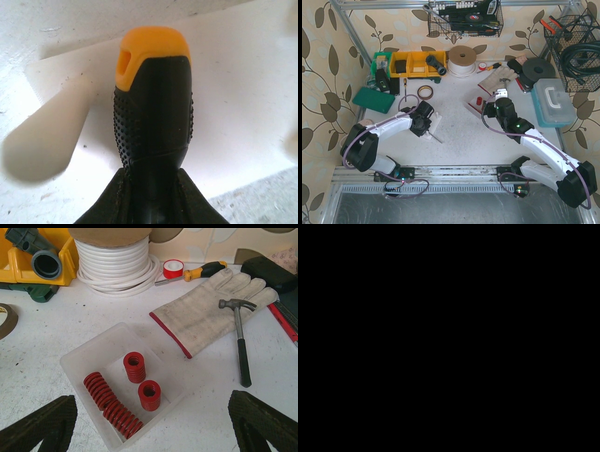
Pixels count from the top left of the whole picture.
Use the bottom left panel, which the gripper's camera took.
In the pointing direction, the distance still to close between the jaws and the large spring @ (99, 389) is 12.8 cm.
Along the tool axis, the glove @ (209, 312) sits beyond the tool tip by 27.3 cm.
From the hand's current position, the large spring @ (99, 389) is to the left.
